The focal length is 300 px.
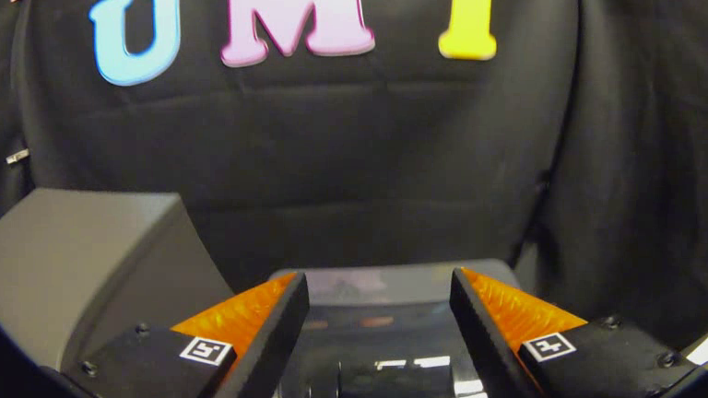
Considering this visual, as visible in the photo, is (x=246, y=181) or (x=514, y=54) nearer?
(x=514, y=54)

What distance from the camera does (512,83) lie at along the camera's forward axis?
603 mm

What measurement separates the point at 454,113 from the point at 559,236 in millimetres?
550

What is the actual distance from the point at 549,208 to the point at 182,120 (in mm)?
1066

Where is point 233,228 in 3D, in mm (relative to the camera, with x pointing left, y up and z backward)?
(350, -108, -832)

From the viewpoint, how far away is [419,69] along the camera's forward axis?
0.587 metres

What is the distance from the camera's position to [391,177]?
0.744m

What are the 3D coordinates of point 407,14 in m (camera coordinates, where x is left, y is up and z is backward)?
(-0.106, 0.438, -0.511)

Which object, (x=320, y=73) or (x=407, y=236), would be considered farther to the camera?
(x=407, y=236)

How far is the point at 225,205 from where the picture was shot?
0.786 meters

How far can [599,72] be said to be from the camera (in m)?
0.532

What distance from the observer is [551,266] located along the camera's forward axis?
797 mm

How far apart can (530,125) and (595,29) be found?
0.391 meters

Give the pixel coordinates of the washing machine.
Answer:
[382,295]

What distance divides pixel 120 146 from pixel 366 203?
74.9 centimetres

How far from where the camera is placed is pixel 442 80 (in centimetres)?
60.2

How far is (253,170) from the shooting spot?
72.6cm
